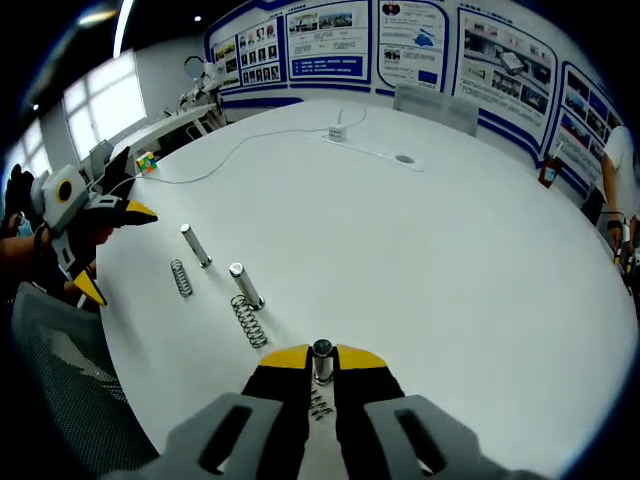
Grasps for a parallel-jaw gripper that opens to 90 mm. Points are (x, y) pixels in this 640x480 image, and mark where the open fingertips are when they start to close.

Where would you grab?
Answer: [[184, 255], [208, 238]]

